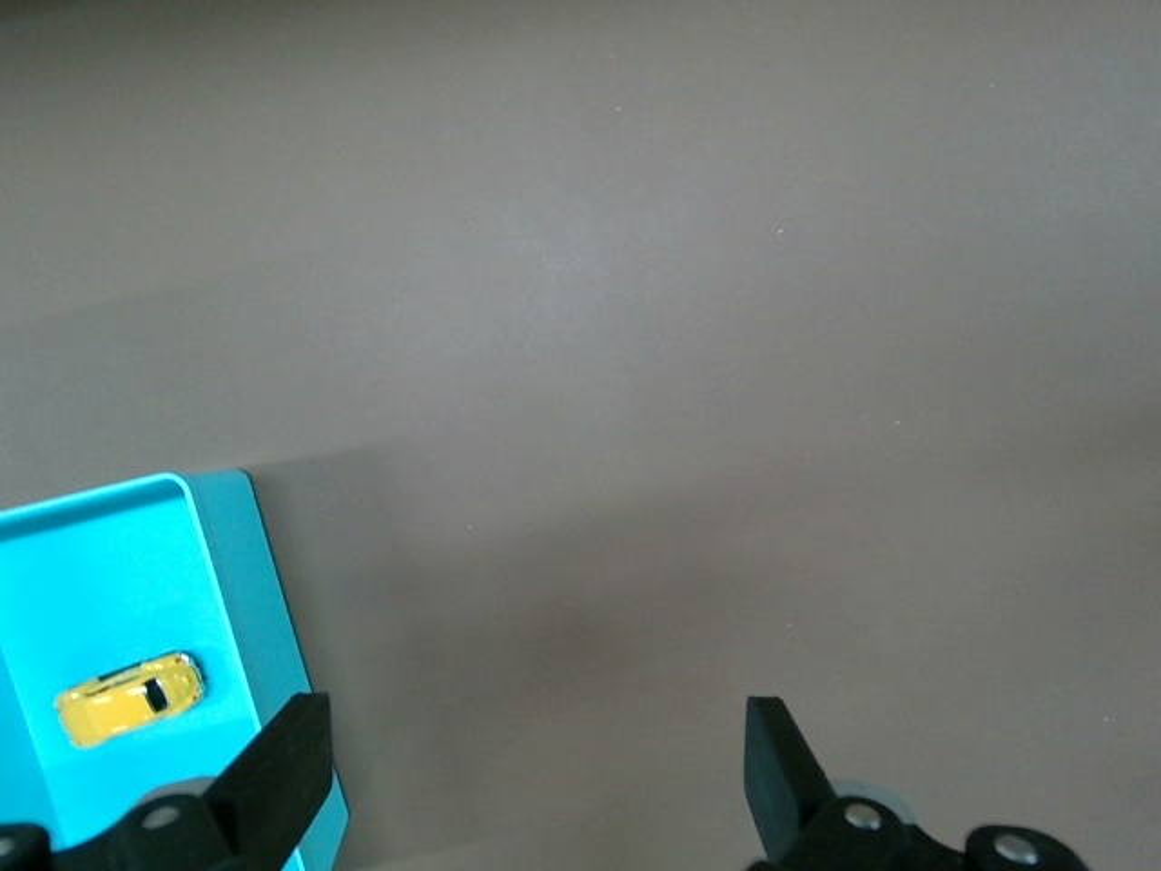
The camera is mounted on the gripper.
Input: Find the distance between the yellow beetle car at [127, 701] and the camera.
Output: 20.4 inches
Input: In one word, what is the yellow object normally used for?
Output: Play
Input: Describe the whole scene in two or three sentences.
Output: A bright blue tray holding a small yellow toy car sits at the lower left on a plain grey-brown surface. Two black gripper fingers reach in from the bottom edge, one of them overlapping the tray. The rest of the surface is empty apart from a few tiny pale specks and soft shadows.
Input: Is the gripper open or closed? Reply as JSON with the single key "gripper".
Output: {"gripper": "open"}
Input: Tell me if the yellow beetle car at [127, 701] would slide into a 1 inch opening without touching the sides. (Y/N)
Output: N
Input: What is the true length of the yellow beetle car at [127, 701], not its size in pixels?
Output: 4.1 inches
